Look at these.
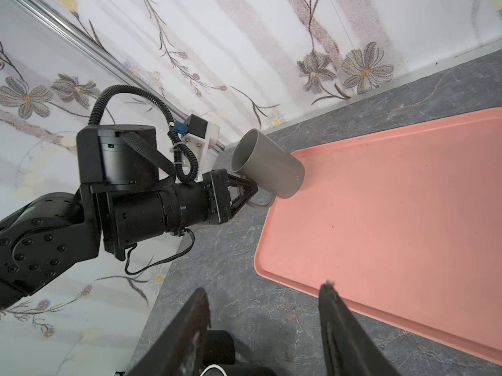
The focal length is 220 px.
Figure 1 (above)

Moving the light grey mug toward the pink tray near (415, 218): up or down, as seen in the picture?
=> down
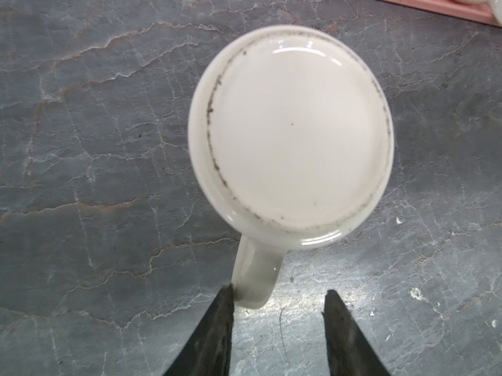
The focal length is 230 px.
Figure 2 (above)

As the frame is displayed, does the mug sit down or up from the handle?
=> up
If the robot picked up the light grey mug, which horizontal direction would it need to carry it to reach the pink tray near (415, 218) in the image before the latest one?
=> right
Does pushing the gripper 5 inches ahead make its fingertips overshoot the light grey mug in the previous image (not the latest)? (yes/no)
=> No
